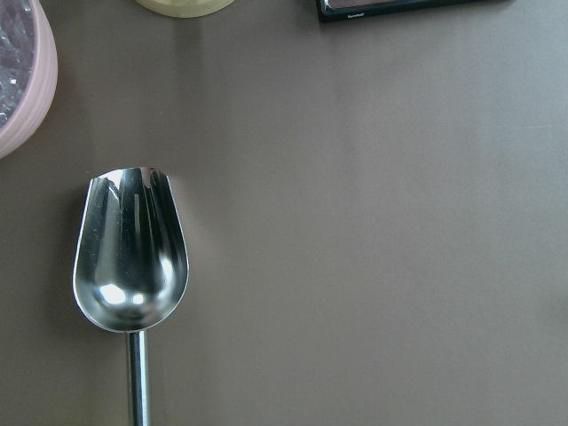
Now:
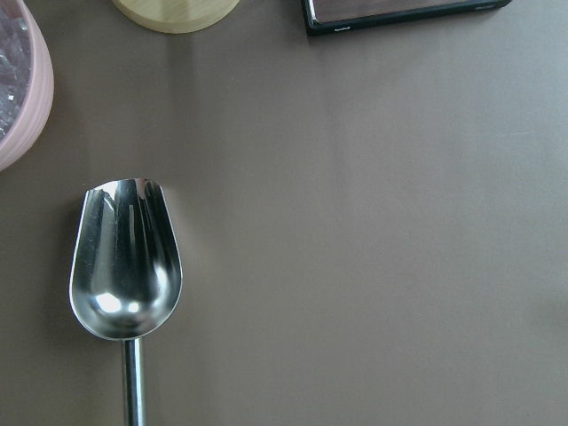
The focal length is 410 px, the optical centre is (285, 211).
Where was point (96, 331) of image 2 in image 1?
[100, 323]
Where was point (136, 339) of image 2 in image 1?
[140, 332]
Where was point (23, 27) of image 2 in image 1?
[26, 8]
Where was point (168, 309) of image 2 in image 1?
[173, 301]
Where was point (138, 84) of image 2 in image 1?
[144, 70]
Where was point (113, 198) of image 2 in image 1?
[117, 187]
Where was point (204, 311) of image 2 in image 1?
[210, 303]
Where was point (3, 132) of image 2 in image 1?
[6, 117]
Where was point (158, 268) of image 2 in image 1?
[163, 259]
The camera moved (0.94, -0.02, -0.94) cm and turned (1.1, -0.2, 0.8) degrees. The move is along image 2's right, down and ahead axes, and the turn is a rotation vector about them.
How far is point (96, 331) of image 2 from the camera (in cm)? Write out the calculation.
Same point in image 1: (100, 323)
Lens distortion: small
With the camera's turn undone = (100, 323) rotated by (-1.1, 0.2, -0.8) degrees = (102, 334)
Shift in x = 102 - 96 = 6 px, too small to triangulate
Estimated depth ~ 34.9 cm
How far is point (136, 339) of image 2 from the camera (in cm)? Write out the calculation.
Same point in image 1: (140, 332)
Lens distortion: small
With the camera's turn undone = (140, 332) rotated by (-1.1, 0.2, -0.8) degrees = (143, 342)
Shift in x = 143 - 136 = 7 px, too small to triangulate
Estimated depth ~ 35.4 cm
